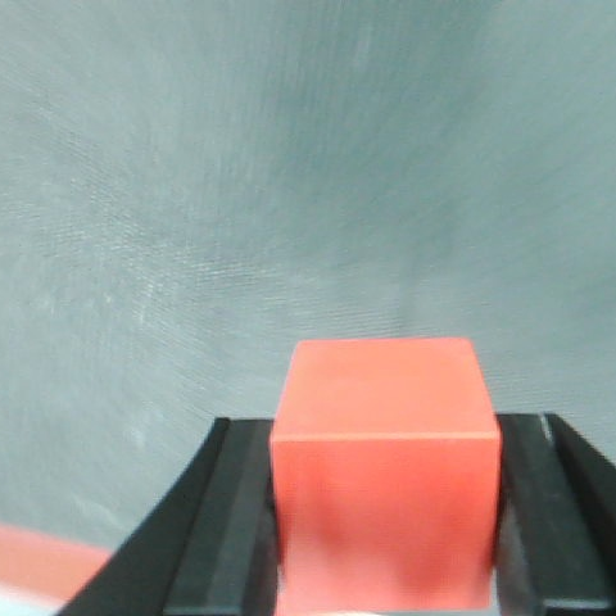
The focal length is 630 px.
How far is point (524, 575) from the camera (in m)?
0.084
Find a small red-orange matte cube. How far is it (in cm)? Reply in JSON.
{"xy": [385, 439], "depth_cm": 9.2}
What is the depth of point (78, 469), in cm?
22.1
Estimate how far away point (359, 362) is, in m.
0.116
